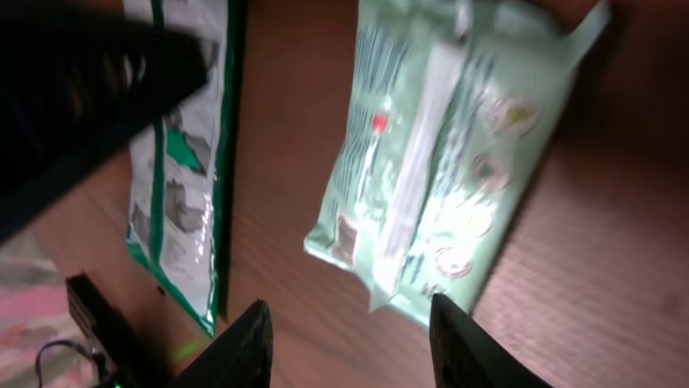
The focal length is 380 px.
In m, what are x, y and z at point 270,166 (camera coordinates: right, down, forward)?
(-0.042, -0.016, 0.215)

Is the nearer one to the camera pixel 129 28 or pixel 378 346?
pixel 129 28

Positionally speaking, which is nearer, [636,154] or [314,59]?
[636,154]

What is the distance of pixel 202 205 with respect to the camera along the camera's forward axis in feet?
0.79

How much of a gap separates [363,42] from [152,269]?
0.935ft

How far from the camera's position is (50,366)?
0.42 metres

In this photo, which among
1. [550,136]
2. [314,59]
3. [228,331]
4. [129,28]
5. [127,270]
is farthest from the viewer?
[127,270]

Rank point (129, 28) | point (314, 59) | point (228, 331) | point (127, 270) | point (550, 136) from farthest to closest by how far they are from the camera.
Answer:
point (127, 270) > point (314, 59) > point (550, 136) > point (129, 28) > point (228, 331)

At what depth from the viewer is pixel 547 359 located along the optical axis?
13.9 cm

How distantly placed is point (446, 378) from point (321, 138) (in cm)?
13.0

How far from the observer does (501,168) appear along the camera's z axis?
12.2 cm

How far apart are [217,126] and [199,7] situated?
2.59 inches

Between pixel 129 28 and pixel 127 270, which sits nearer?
pixel 129 28

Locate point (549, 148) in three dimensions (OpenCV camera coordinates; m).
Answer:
(0.069, -0.015, 0.125)

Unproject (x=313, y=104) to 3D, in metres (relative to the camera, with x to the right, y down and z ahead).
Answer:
(-0.016, -0.044, 0.187)

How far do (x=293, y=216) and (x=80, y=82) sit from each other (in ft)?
0.42

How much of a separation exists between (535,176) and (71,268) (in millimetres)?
618

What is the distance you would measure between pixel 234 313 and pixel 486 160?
218 mm

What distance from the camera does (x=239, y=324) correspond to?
7.9cm

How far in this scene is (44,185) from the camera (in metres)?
0.10

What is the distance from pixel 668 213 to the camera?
4.29 inches

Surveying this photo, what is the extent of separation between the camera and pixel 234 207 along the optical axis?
0.25m

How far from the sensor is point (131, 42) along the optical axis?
0.10m
